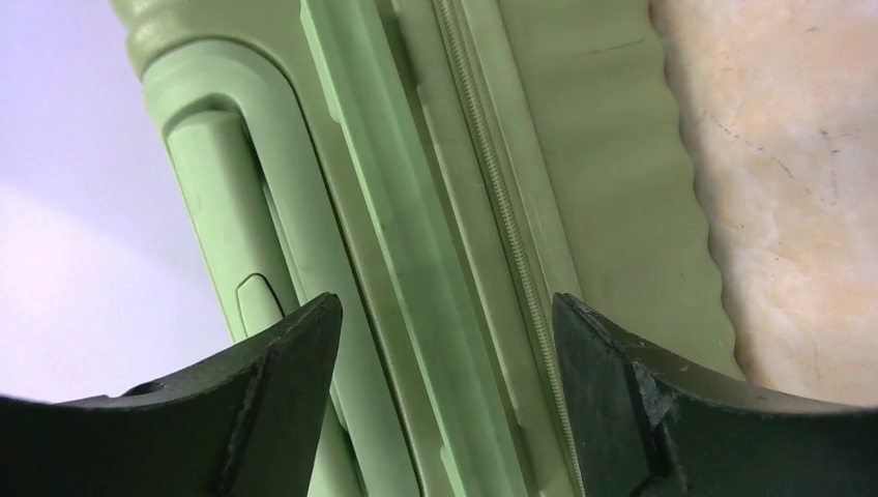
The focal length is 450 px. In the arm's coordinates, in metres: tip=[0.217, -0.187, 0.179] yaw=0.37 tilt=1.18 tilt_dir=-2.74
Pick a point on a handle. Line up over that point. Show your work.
Handle: pixel (223, 198)
Going straight down, the gripper lands at: (807, 179)
Error right in the picture ~ -0.062 m
Error up in the picture ~ 0.015 m (measured parallel to the ground, though from here the point appears below the landing spot)
Picture right, in the arm's axes = (cos(yaw), sin(yaw)) = (cos(0.37), sin(0.37)) = (0.932, 0.362)
Picture up, in the arm's axes = (-sin(yaw), cos(yaw)) = (-0.362, 0.932)
Move = error right * picture right + error up * picture up = -0.062 * (0.932, 0.362) + 0.015 * (-0.362, 0.932) = (-0.063, -0.008) m
Target = tip + move = (0.217, -0.187) + (-0.063, -0.008) = (0.154, -0.195) m
Distance to move = sqrt((-0.063)**2 + (-0.008)**2) = 0.064 m
Already lined up (within 0.02 m)? 0.064 >= 0.02, so no
